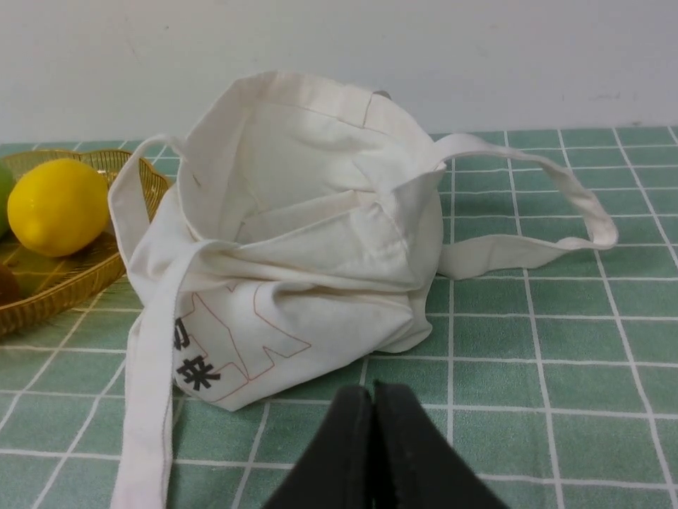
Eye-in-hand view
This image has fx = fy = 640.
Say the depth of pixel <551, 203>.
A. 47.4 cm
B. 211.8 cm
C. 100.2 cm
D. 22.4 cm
A
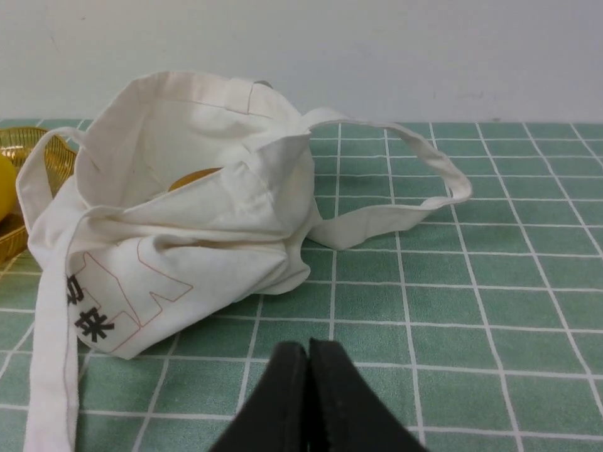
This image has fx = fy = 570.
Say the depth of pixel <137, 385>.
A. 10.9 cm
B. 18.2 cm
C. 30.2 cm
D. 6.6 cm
C
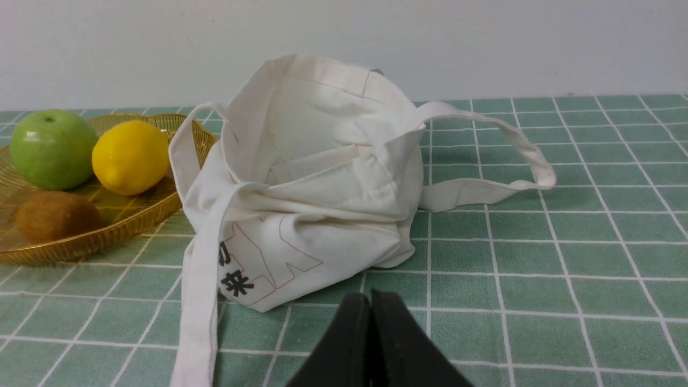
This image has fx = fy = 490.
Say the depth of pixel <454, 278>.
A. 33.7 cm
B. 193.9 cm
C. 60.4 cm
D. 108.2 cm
A
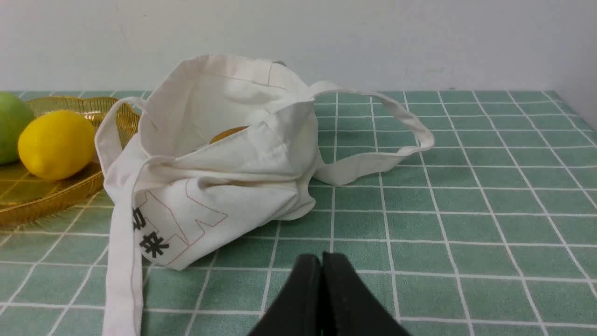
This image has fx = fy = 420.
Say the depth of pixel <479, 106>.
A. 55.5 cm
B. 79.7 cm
A
